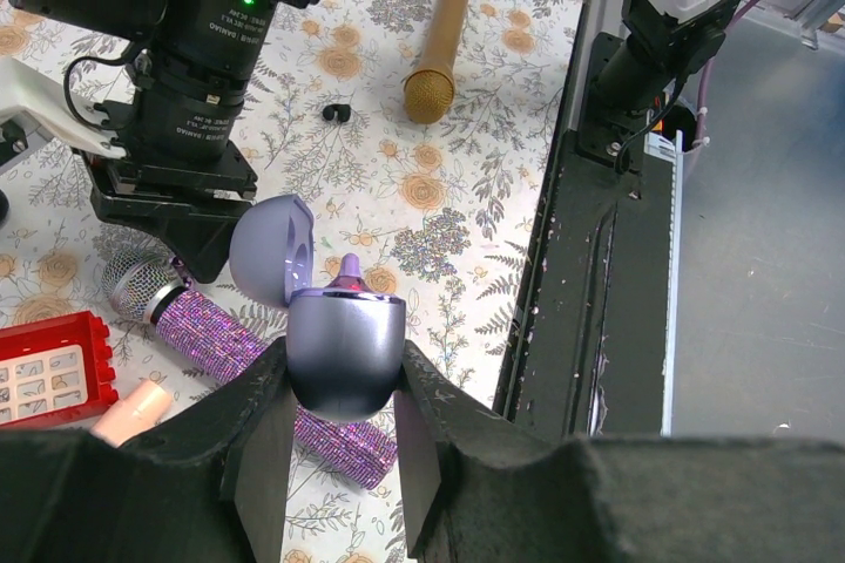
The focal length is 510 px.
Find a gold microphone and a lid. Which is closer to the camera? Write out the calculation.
Gold microphone: pixel (431, 85), depth ≈ 46.4 cm
Lid: pixel (271, 249), depth ≈ 11.3 cm
Comparison: 11.3 < 46.4
Answer: lid
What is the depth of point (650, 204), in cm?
50.1
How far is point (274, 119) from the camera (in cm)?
47.5
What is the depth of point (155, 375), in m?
0.359
